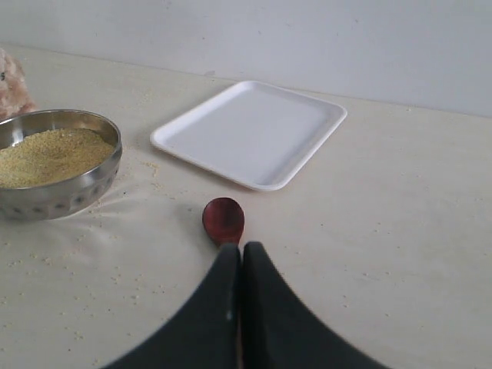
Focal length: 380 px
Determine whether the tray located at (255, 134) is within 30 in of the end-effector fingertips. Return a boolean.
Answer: True
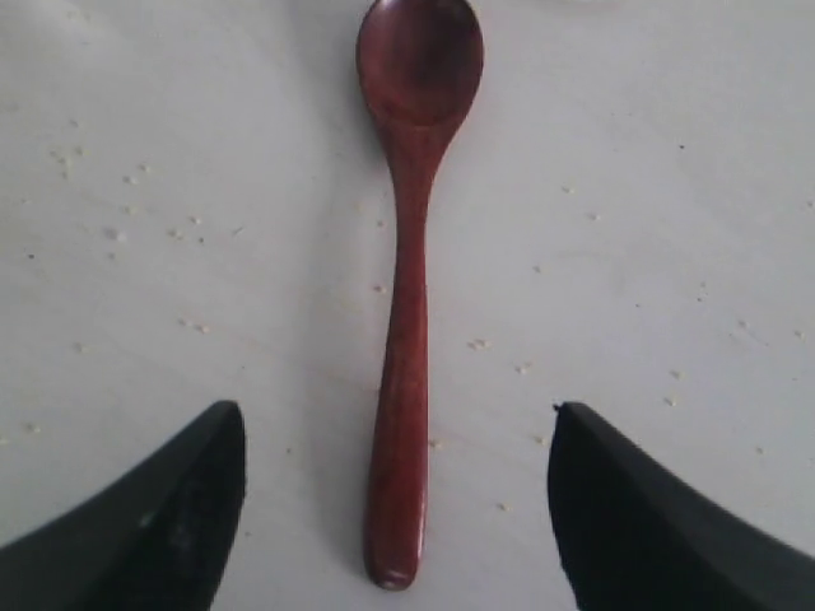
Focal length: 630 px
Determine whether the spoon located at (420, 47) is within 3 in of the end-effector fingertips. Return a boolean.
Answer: False
